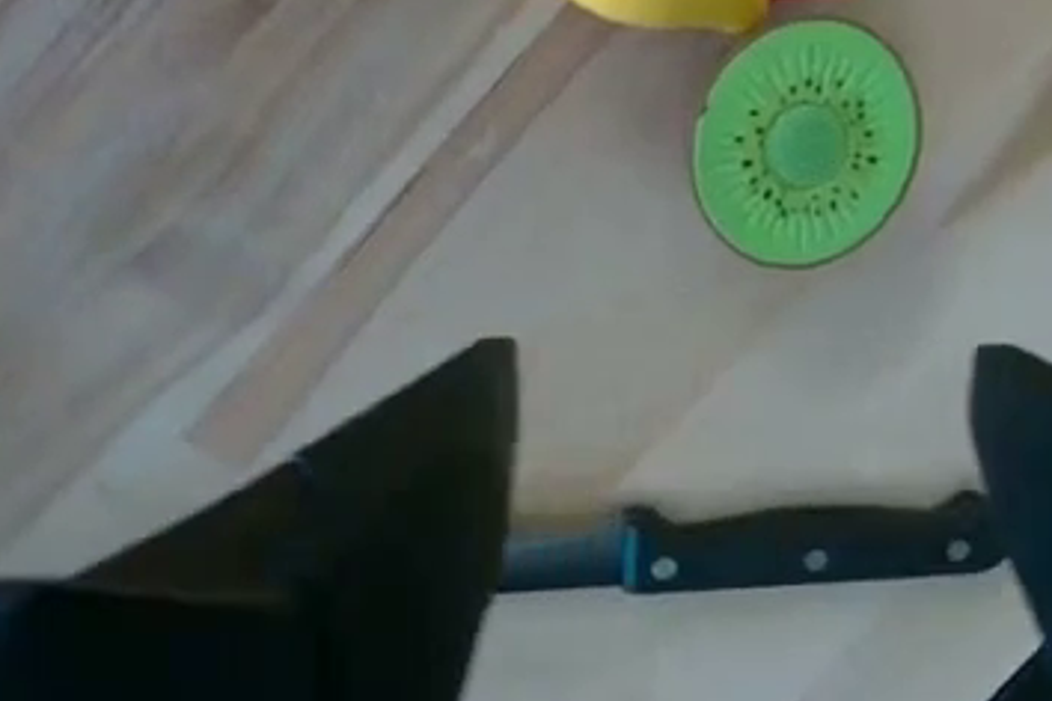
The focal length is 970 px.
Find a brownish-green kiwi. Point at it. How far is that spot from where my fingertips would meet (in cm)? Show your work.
Where the fingertips would meet: at (739, 391), depth ≈ 11.0 cm
Brownish-green kiwi: at (806, 144), depth ≈ 19.4 cm
Ahead = object depth - fingertip depth = 19.4 - 11.0 = 8.4 cm
Right of the fingertips ≈ 2.1 cm
Down from the fingertips ≈ -3.5 cm
Total distance = √(ahead² + right² + down²) = √(8.4² + 2.1² + (-3.5)²) = 9.3 cm
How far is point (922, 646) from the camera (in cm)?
27.8
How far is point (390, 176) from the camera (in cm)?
21.0
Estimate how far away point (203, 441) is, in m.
0.217
